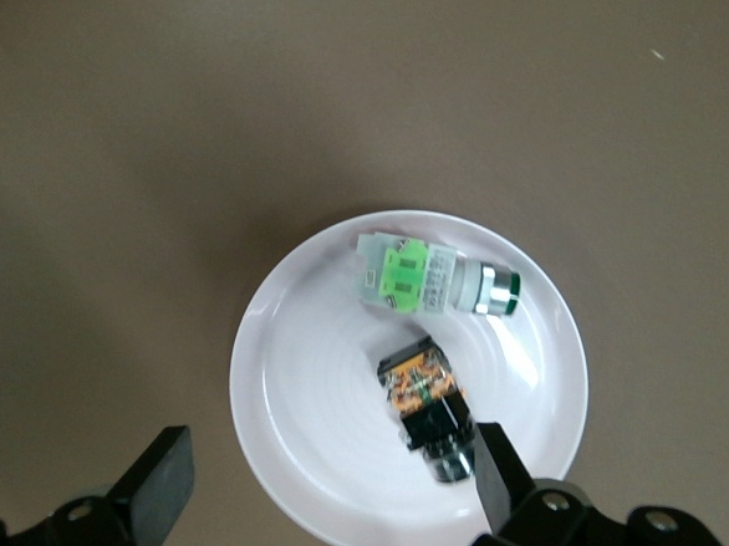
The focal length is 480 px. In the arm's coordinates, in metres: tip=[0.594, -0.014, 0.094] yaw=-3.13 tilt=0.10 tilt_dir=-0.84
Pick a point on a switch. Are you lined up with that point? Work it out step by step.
Switch: at (426, 403)
Where the gripper would land: (354, 359)
Error right in the picture ≈ 0.037 m
Error up in the picture ≈ -0.015 m
Picture right, in the arm's axes = (cos(yaw), sin(yaw)) = (cos(-3.13), sin(-3.13)) = (-1.000, -0.012)
Picture up, in the arm's axes = (-sin(yaw), cos(yaw)) = (0.012, -1.000)
Move = error right * picture right + error up * picture up = 0.037 * (-1.000, -0.012) + (-0.015) * (0.012, -1.000) = (-0.037, 0.015) m
New position = tip + move = (0.594, -0.014) + (-0.037, 0.015) = (0.557, 0.001) m
Distance to move = sqrt((-0.037)^2 + 0.015^2) = 0.040 m
Lined up (within 0.02 m)? 0.040 >= 0.02, so no
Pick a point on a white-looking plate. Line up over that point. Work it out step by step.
White-looking plate: at (312, 381)
Where the gripper would land: (354, 359)
Error right in the picture ≈ -0.023 m
Error up in the picture ≈ -0.012 m
Picture right, in the arm's axes = (cos(yaw), sin(yaw)) = (cos(-3.13), sin(-3.13)) = (-1.000, -0.012)
Picture up, in the arm's axes = (-sin(yaw), cos(yaw)) = (0.012, -1.000)
Move = error right * picture right + error up * picture up = -0.023 * (-1.000, -0.012) + (-0.012) * (0.012, -1.000) = (0.023, 0.012) m
New position = tip + move = (0.594, -0.014) + (0.023, 0.012) = (0.617, -0.002) m
Distance to move = sqrt(0.023^2 + 0.012^2) = 0.026 m
Lined up before the move (within 0.02 m)? 0.026 >= 0.02, so no
